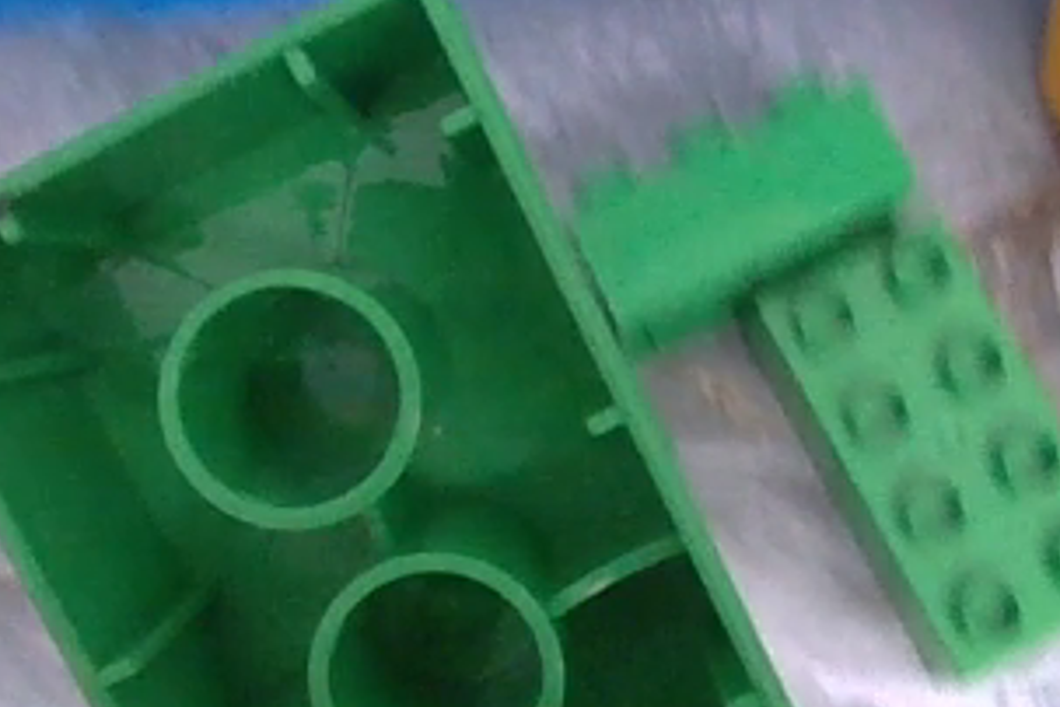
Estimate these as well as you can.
[request] Suppose a caption reads 'the bigger green brick near (274, 376) appears on the right side of the small green brick near (974, 502)'. Is the caption in error?
[reply] yes
[request] Is it correct to say that the small green brick near (974, 502) sits nearer to the camera than the bigger green brick near (274, 376)?
[reply] no
[request] When shrinking the frame from the left edge only, which survives the crop longest, the small green brick near (974, 502) or the bigger green brick near (274, 376)?
[reply] the small green brick
[request] Under the convention that brightness falls off with distance from the lens in a depth image, which object shows up more dimly, the small green brick near (974, 502) or the bigger green brick near (274, 376)?
[reply] the small green brick
